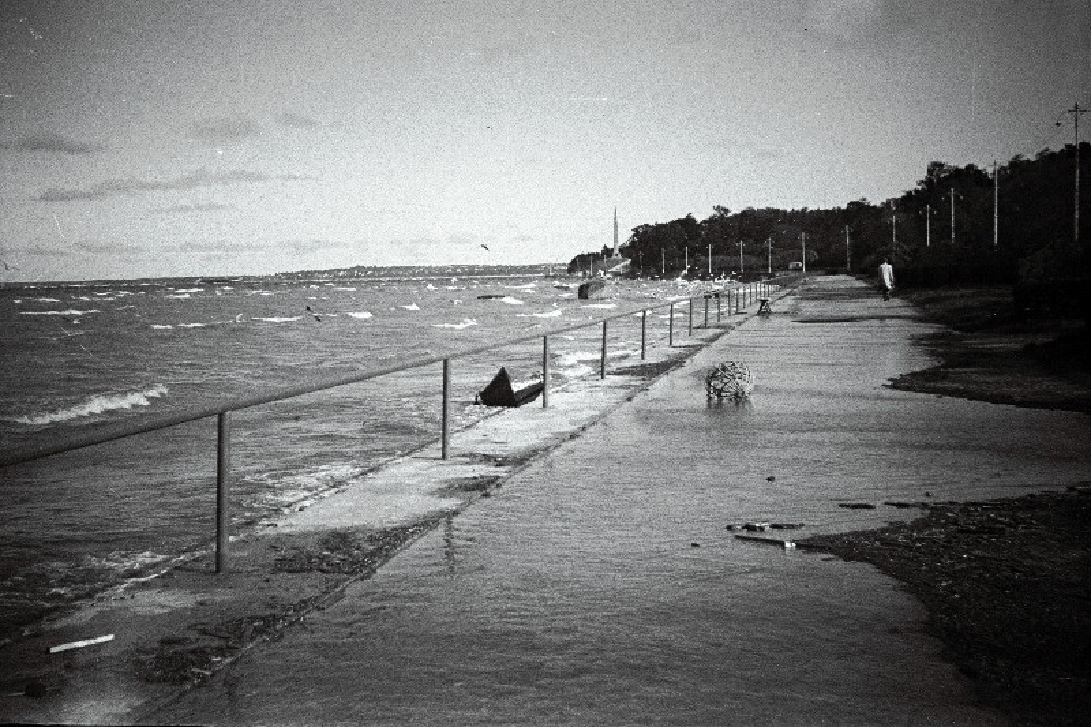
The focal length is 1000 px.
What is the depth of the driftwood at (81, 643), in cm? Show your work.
Endpoints: (47, 651), (115, 637)
Real span ≈ 28.4 cm
Span in the image = √((115 - 47)² + (651 - 637)²) = 69 px
Distance = focal length × real span / span in the image = 1000 × 28.4 / 69 = 411.6 cm
